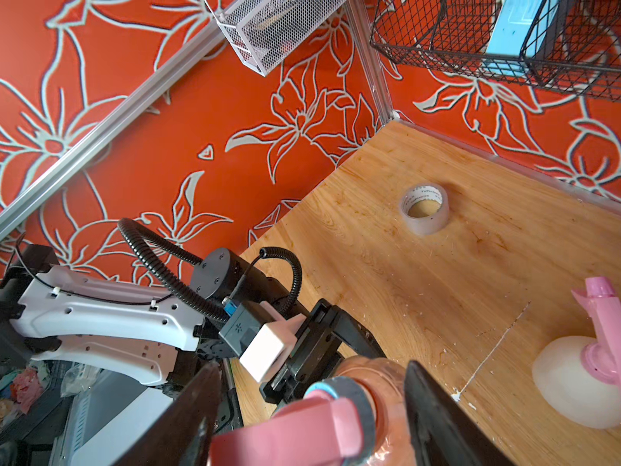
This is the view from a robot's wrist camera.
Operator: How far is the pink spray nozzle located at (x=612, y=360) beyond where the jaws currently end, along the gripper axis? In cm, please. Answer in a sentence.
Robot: Along where the gripper points, the separation between its tips and the pink spray nozzle located at (x=612, y=360) is 8.0 cm.
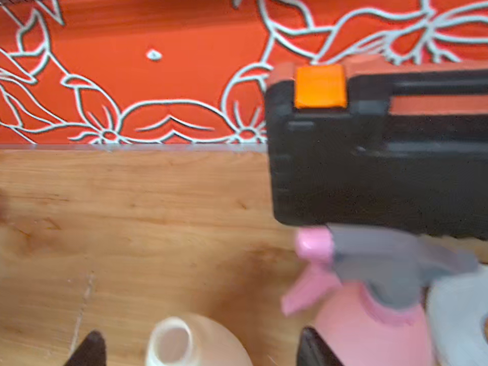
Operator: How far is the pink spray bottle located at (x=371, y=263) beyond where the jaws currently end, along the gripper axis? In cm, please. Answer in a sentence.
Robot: Along where the gripper points, the separation between its tips and the pink spray bottle located at (x=371, y=263) is 6.3 cm.
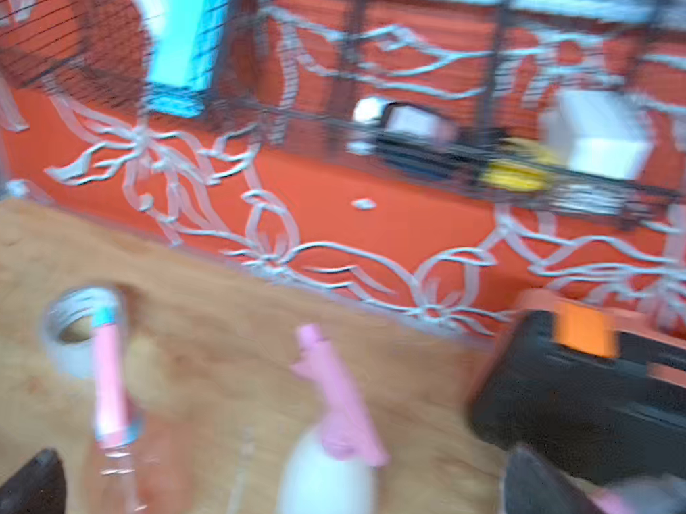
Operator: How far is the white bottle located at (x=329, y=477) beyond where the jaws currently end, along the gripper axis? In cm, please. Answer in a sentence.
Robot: Along where the gripper points, the separation between its tips and the white bottle located at (x=329, y=477) is 15.6 cm.
